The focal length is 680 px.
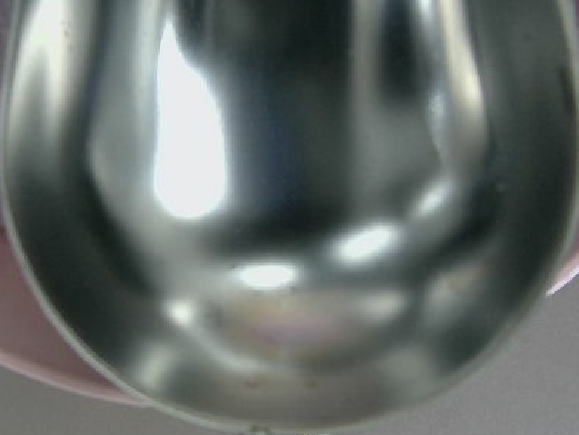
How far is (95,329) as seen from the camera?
0.384ft

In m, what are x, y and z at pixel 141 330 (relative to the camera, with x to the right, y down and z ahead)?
(-0.026, 0.020, 0.120)

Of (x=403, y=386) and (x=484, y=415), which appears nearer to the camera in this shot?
(x=403, y=386)

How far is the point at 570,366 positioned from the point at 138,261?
194 mm

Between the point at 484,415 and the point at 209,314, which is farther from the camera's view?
the point at 484,415

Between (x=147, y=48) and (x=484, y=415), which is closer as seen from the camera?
(x=147, y=48)

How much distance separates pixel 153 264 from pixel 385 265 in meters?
0.04

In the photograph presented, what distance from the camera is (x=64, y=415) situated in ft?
0.85

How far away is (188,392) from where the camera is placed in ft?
0.38

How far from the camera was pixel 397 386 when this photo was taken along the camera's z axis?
4.63 inches

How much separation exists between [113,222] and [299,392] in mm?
46

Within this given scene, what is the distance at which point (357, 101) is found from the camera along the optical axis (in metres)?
0.13

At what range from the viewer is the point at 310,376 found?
120mm

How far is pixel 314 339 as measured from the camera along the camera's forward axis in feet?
0.40

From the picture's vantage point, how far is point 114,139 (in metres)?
0.13

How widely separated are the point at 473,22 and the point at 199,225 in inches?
2.49

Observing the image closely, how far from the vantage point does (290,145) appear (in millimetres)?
129

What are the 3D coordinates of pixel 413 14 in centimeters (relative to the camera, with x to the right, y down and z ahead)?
(2.3, -3.8, 13.1)

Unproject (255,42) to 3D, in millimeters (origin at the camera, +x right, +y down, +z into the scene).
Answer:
(-7, -34, 131)
